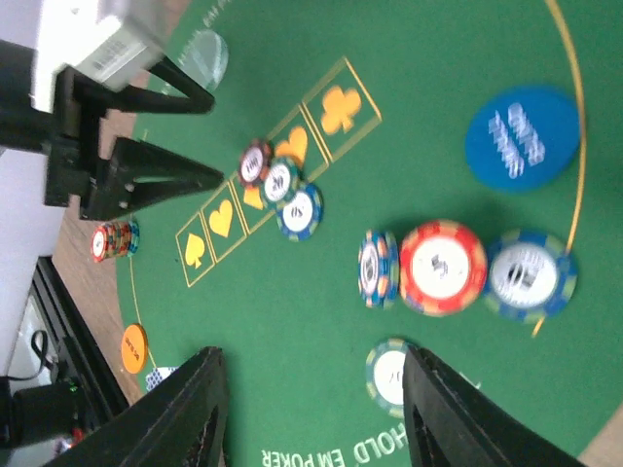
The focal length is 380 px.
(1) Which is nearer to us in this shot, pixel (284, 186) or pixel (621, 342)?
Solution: Pixel (621, 342)
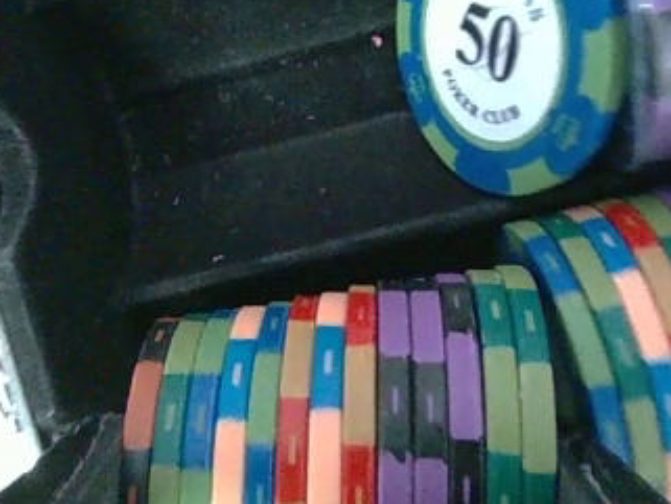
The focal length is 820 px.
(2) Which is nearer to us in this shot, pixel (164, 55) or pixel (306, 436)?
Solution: Pixel (306, 436)
